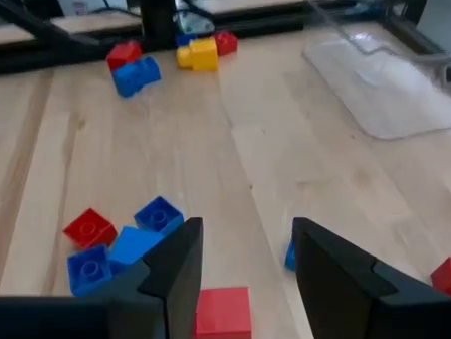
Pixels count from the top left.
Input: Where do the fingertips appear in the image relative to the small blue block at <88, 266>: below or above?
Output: above
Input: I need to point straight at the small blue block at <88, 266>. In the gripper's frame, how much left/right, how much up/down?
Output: 114 millimeters left / 107 millimeters down
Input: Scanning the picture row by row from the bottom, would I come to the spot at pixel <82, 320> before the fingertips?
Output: yes
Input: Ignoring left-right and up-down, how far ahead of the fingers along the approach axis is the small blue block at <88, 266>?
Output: 123 millimeters
